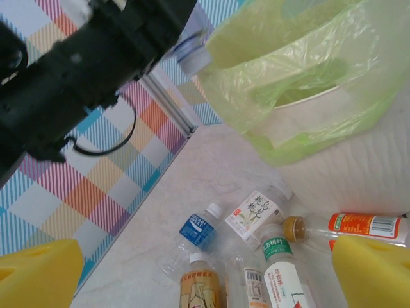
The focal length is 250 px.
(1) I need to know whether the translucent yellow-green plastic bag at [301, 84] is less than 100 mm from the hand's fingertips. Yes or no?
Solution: no
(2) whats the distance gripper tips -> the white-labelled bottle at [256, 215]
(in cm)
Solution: 35.0 cm
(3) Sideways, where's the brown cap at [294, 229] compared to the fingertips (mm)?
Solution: right: 136 mm
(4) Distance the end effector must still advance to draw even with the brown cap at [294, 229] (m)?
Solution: 0.221 m
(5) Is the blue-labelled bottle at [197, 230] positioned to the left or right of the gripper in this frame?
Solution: left
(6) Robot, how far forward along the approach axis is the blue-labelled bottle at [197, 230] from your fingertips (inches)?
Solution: 11.5 in
